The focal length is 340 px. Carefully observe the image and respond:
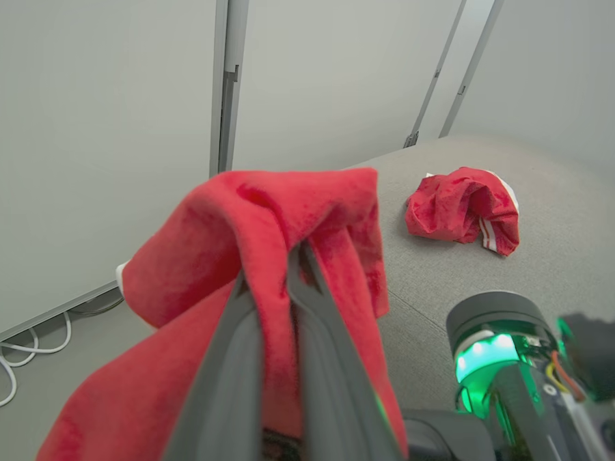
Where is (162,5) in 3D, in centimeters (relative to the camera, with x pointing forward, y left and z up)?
(48.9, 22.7, 35.3)

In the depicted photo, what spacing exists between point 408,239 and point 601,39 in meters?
1.070

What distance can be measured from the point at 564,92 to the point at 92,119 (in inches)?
53.79

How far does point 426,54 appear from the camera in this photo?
1.239 meters

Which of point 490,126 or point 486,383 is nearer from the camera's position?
point 486,383

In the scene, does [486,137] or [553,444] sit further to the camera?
[486,137]

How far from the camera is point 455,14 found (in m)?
1.247

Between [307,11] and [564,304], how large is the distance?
2.364 feet

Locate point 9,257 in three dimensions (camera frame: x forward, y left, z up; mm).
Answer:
(492, 476, -44)

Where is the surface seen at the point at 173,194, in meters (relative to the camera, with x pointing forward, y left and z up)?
(0.692, 0.286, 0.078)

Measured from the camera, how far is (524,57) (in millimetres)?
1154

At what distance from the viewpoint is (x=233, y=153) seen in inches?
30.38

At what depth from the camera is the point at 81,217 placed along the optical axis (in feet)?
1.819

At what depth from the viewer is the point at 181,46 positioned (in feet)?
1.791

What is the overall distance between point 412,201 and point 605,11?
1.052 metres

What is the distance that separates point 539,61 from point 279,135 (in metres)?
0.955

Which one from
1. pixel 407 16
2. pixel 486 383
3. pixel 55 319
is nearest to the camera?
pixel 486 383

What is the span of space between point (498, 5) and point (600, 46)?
35.4cm

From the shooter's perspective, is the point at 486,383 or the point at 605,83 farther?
the point at 605,83

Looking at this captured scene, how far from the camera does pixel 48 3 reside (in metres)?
0.380

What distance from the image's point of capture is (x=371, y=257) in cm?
12.9

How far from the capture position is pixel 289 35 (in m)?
0.712

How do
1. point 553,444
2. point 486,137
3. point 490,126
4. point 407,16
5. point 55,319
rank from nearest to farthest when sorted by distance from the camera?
point 553,444 → point 55,319 → point 407,16 → point 486,137 → point 490,126
